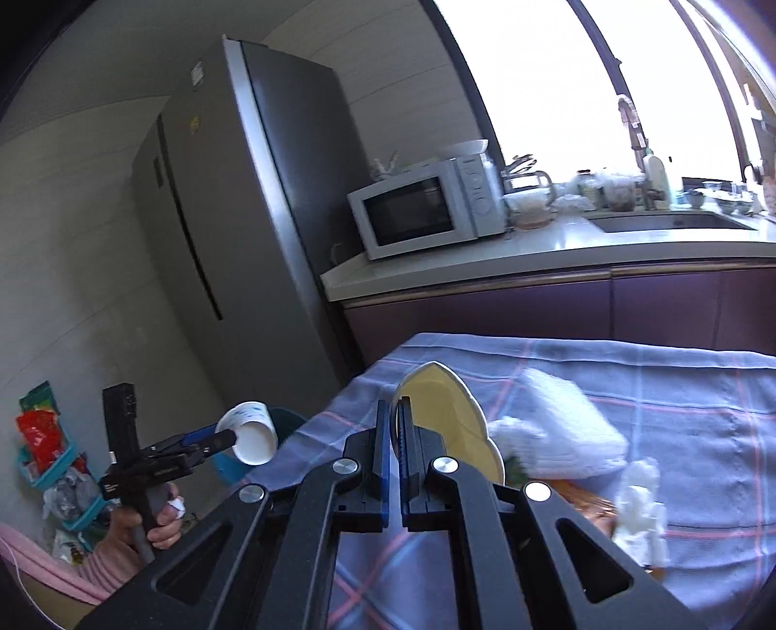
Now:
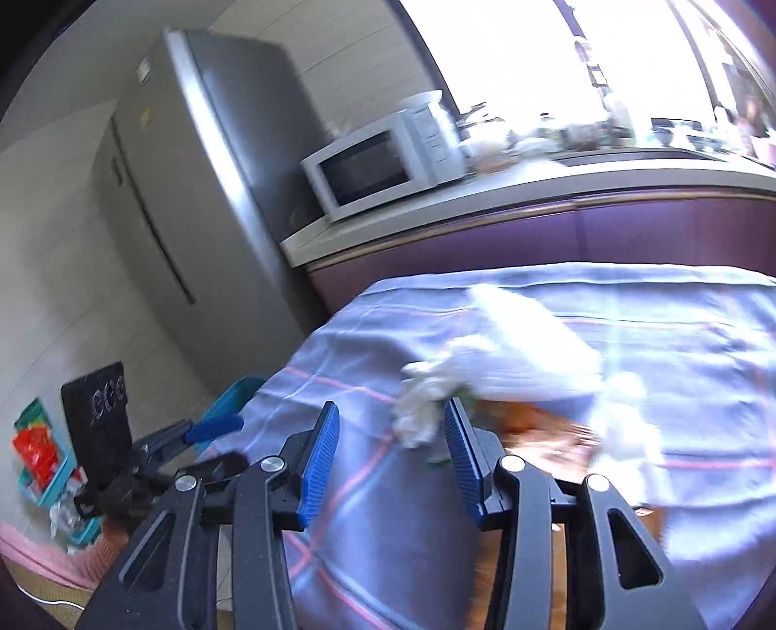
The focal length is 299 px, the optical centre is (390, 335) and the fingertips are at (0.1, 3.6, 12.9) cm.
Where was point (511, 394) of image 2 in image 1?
[553, 474]
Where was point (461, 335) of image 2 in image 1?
[506, 407]
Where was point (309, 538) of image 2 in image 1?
[358, 583]
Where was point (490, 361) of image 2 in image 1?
[539, 445]
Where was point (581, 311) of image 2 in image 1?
[611, 392]
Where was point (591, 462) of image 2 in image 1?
[613, 533]
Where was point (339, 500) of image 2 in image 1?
[391, 552]
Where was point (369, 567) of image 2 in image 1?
[419, 608]
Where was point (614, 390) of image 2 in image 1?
[634, 470]
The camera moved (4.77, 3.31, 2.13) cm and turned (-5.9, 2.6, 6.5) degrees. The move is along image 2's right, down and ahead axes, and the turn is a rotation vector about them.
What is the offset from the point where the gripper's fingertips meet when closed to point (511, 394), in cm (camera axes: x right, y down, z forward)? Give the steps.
Same point in image 1: (553, 474)
Lens distortion: too large to triangulate
Estimated depth ≈ 18.0 cm
Right of the camera ≈ 7.9 cm
Down from the camera ≈ 3.8 cm
From the fingertips = (right, down, depth) − fingertips = (7.9, 3.8, 18.0) − (0.1, 3.6, 12.9) = (7.8, 0.2, 5.1) cm
Between the fingers? no
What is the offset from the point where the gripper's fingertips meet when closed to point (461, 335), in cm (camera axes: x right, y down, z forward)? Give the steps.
Same point in image 1: (506, 407)
Lens distortion: too large to triangulate
Estimated depth ≈ 31.6 cm
Right of the camera ≈ 7.7 cm
Down from the camera ≈ 0.0 cm
From the fingertips = (right, down, depth) − fingertips = (7.7, 0.0, 31.6) − (0.1, 3.6, 12.9) = (7.6, -3.6, 18.7) cm
Between the fingers? no
